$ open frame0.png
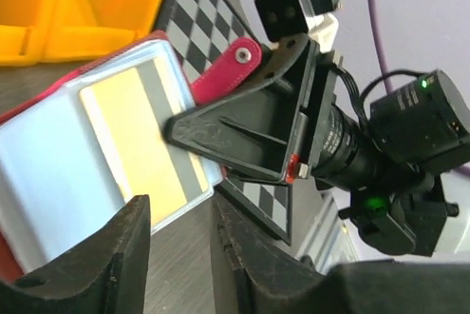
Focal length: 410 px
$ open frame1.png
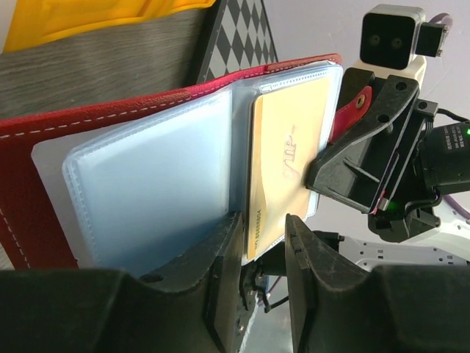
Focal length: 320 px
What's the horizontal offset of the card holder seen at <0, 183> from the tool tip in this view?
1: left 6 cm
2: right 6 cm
1
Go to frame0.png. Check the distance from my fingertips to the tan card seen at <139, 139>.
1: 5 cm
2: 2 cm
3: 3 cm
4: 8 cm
4
